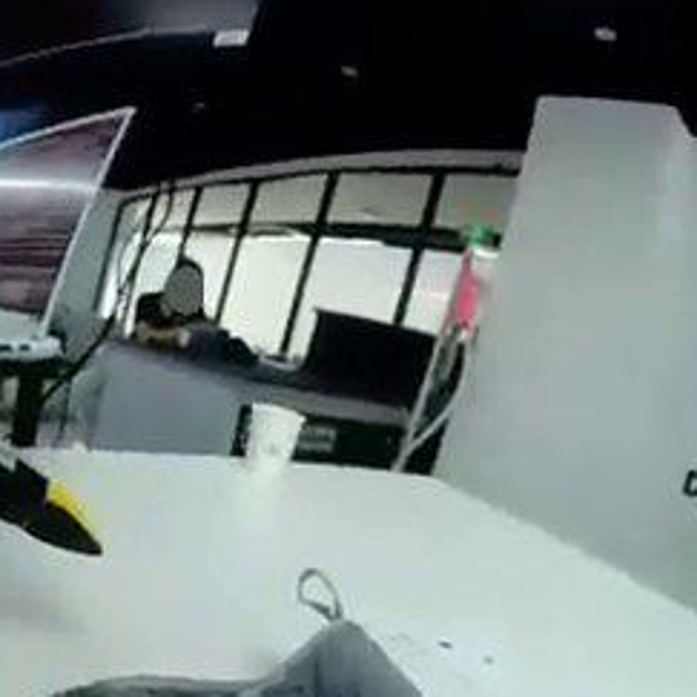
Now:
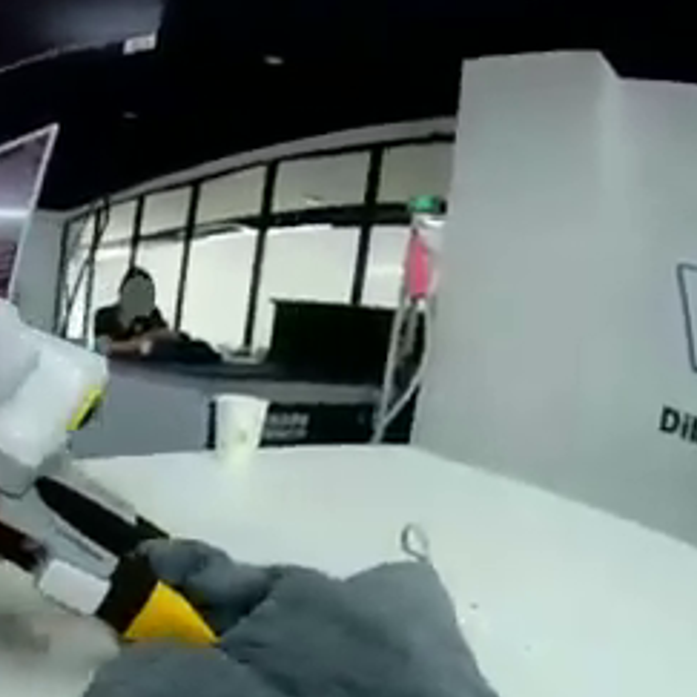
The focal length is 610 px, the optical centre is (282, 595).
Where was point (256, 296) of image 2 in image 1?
[300, 303]
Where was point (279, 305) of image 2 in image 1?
[321, 315]
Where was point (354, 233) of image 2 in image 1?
[405, 254]
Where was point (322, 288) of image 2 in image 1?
[366, 304]
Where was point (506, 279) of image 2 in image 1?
[550, 322]
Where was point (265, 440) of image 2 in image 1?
[294, 454]
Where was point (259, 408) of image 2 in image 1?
[295, 422]
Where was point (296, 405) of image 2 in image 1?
[324, 418]
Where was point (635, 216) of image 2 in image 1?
[686, 277]
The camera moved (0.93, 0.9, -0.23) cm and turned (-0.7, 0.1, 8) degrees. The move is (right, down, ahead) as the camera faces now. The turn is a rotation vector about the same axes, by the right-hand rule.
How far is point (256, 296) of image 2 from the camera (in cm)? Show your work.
Same point in image 1: (300, 303)
Lens distortion: too large to triangulate
Depth by eye ≈ 424.7 cm
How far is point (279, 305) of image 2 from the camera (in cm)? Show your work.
Same point in image 1: (321, 315)
Lens distortion: too large to triangulate
Depth by eye ≈ 374.2 cm
